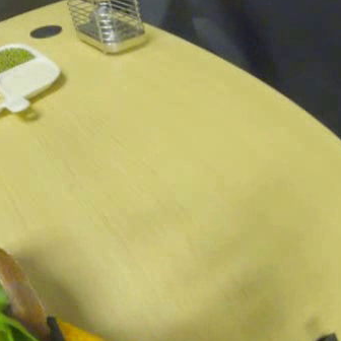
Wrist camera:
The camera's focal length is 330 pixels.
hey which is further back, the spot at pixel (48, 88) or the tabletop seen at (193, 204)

The spot at pixel (48, 88)

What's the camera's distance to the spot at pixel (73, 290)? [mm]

218mm

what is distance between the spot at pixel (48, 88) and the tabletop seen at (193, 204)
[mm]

227mm

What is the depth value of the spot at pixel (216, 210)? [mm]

281mm

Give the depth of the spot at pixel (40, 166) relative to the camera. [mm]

286mm

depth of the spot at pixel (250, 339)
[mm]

211mm

